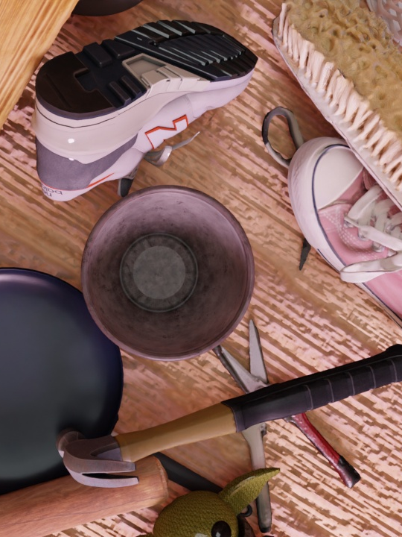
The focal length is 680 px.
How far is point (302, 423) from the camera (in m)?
0.63
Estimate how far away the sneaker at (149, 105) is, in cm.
57.6
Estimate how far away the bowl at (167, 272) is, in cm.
59.4
